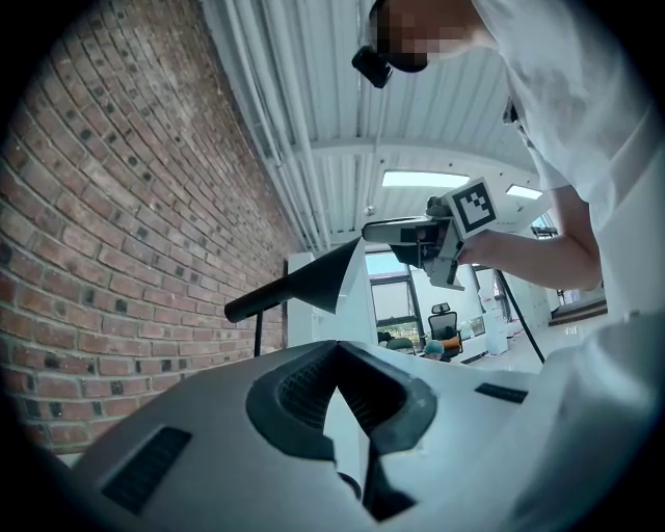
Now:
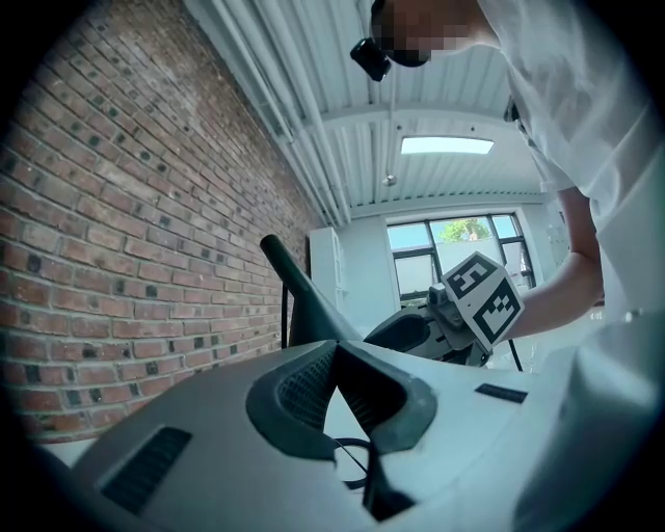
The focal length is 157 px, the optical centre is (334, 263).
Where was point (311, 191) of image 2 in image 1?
[293, 215]
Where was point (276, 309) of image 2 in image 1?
[249, 334]
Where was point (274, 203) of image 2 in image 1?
[256, 224]
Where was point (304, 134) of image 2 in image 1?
[293, 160]
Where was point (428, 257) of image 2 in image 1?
[404, 284]
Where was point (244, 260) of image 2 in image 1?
[219, 281]
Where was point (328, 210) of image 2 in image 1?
[309, 234]
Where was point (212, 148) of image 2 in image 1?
[200, 162]
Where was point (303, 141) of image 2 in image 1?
[291, 166]
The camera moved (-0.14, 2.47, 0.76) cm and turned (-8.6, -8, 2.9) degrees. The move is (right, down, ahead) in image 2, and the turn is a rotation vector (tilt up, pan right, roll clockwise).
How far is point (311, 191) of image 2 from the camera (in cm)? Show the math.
In image 1: (293, 215)
Lens distortion: small
Without the rotation = (293, 215) rotated by (8.6, 8, -2.9) degrees = (311, 191)
Disparity in x = 311 - 311 = 0 px, too small to triangulate
Estimated depth: about 199.6 cm
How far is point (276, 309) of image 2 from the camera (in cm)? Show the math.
In image 1: (249, 334)
Lens distortion: too large to triangulate
Estimated depth: about 101.6 cm
